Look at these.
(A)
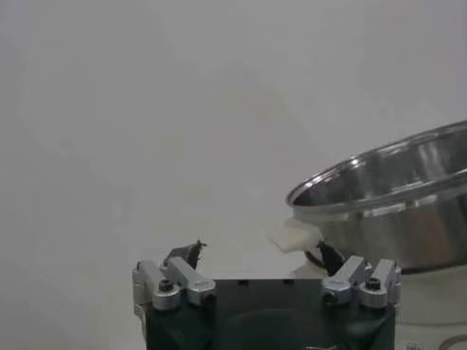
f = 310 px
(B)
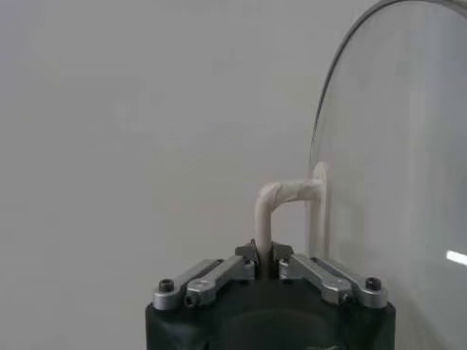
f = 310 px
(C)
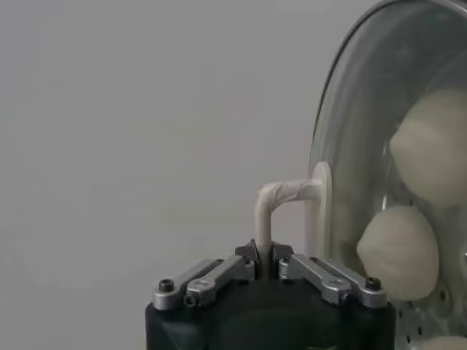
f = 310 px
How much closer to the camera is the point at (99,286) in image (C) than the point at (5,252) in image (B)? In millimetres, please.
79 mm.
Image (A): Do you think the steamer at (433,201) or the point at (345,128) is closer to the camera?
The steamer at (433,201).
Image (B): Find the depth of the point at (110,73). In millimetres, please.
550 mm.
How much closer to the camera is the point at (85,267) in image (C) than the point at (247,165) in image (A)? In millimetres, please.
169 mm.
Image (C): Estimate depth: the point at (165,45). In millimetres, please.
534 mm.
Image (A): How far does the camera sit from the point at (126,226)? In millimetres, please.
651 mm.
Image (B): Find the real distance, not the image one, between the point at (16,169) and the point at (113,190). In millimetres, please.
186 mm.
